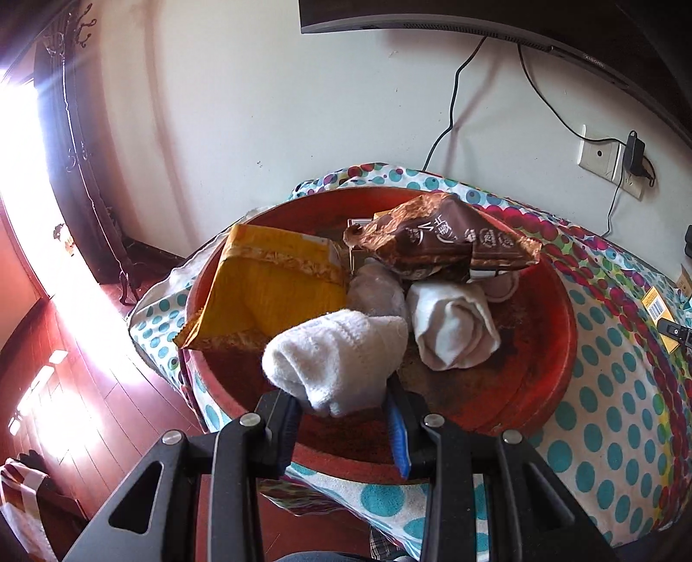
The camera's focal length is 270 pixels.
In this image, the depth of the spot at pixel column 336, row 473 is roughly 4 inches.
The z-distance from the camera to the spot at pixel column 138, row 451 is 24 inches.
In camera coordinates, the spot at pixel column 459, row 289 has a depth of 6 inches.
The distance from the camera to the spot at pixel column 568, row 327 comes out to 6 inches.
As for the spot at pixel column 312, row 98 and the spot at pixel column 483, row 308, the farther away is the spot at pixel column 312, row 98.
The distance between the lens and the spot at pixel column 314, row 424 is 6 inches.
